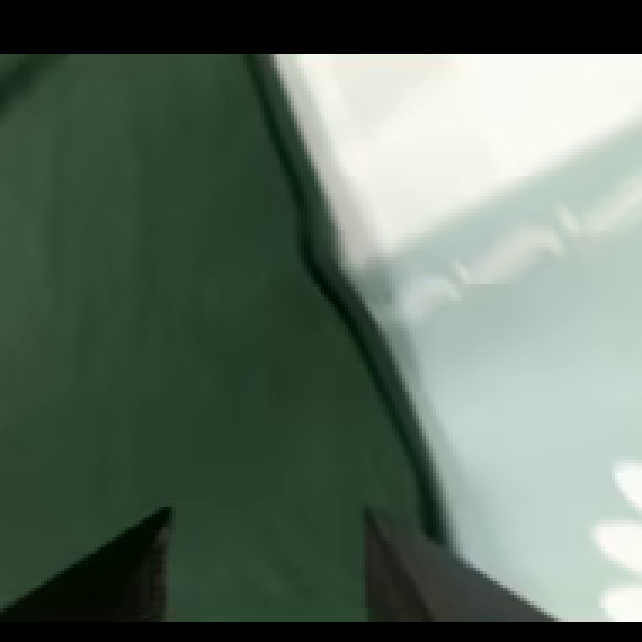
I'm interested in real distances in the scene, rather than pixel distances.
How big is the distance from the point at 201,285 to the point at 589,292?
148mm

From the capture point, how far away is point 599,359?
0.225m

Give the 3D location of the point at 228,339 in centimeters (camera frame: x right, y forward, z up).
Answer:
(-3.7, 30.4, -0.7)

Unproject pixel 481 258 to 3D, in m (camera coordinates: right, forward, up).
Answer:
(0.049, 0.242, 0.019)

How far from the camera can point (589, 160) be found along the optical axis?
0.724 ft

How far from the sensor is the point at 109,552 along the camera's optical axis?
155mm

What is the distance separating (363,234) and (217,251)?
65 mm

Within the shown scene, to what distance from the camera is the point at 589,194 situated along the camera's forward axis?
8.70 inches

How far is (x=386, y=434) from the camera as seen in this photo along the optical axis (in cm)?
27.3

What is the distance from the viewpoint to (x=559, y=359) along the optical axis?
23.2cm

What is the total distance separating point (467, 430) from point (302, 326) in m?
0.072

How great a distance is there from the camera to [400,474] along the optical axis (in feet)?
0.892

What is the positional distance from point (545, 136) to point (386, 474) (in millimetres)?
122

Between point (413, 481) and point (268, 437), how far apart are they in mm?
62

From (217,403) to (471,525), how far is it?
0.111m

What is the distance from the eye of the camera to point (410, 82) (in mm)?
251

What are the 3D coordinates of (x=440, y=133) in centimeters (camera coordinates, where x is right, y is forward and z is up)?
(3.6, 24.7, 5.7)

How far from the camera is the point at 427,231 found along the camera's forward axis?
25.3 cm
